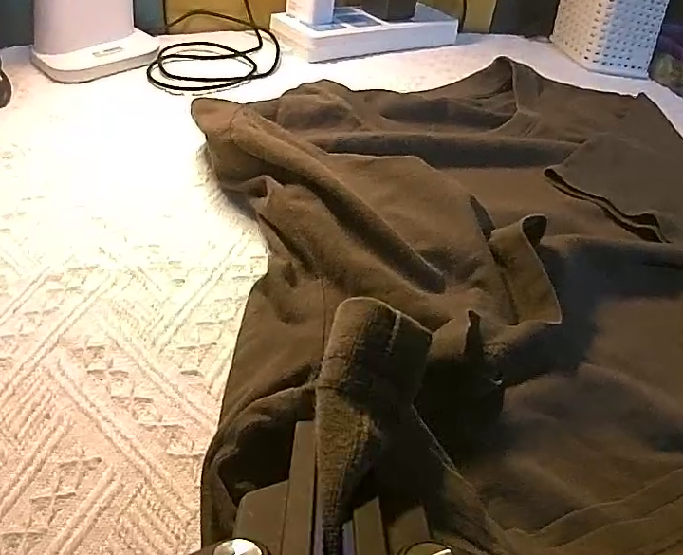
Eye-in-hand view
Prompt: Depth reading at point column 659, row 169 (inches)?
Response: 15.6 inches

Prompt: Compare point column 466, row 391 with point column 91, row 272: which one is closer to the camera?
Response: Point column 466, row 391

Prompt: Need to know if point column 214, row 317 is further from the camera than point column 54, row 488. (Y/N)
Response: Y

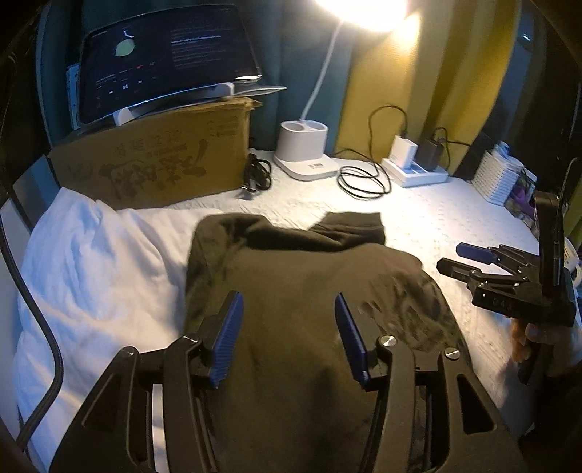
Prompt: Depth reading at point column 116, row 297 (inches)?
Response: 5.3 inches

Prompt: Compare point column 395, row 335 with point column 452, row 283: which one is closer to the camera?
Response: Point column 395, row 335

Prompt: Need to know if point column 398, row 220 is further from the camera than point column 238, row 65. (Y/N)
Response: Y

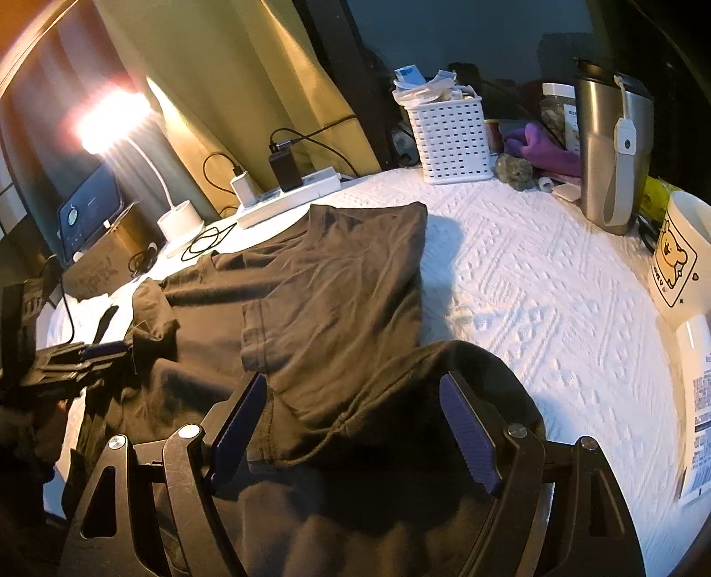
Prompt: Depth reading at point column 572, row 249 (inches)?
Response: 7.2 inches

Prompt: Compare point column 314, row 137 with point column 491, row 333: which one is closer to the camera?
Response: Point column 491, row 333

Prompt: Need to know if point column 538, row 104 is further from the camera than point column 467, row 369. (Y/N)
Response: Y

